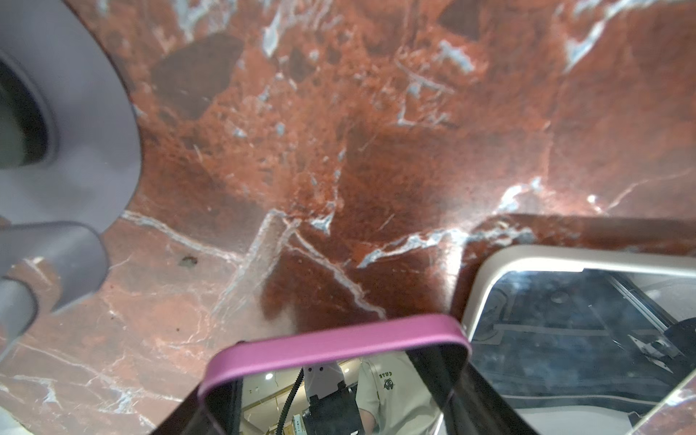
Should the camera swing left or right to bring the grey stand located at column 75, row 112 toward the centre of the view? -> left
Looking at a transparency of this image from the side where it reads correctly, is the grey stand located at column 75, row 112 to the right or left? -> left
